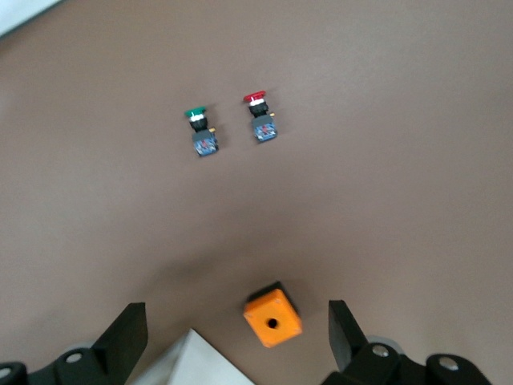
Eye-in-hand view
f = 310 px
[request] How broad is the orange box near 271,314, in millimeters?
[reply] Maybe 84 mm.
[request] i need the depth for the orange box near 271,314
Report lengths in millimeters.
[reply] The depth is 551 mm.
